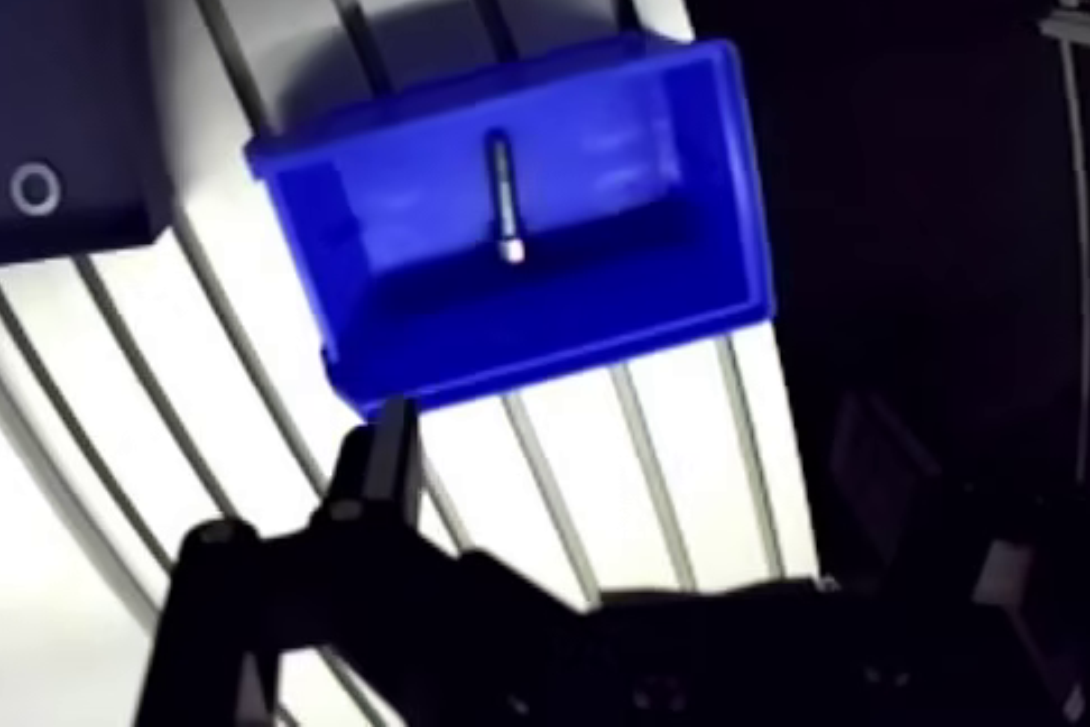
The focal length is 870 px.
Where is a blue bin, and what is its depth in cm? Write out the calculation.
Location: (451, 324)
Edge pixels: (304, 280), (755, 162)
Size in pixels = sqrt((755 - 304)^2 + (280 - 162)^2) = 466 px
Actual size ≈ 17.0 cm
Distance from the camera = focal length * actual size / size in pixels = 870 * 17.0 / 466 = 31.7 cm
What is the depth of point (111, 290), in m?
0.353
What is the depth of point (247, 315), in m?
0.362
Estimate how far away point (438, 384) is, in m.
0.310
